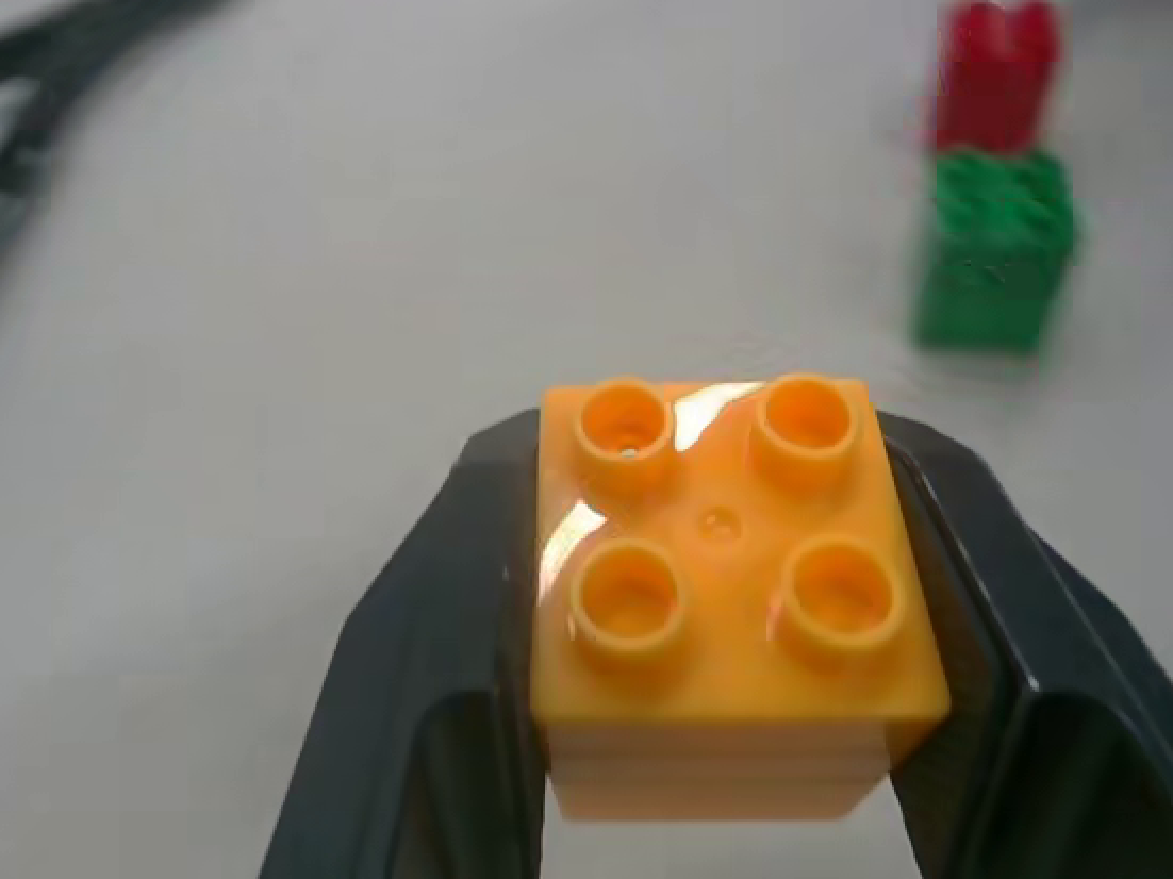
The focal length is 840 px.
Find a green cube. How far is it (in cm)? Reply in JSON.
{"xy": [1001, 235], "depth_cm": 19.6}
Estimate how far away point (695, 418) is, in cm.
8.1
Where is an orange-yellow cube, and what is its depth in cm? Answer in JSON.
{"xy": [735, 665], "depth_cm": 6.6}
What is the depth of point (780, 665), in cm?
6.6
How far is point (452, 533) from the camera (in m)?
0.070
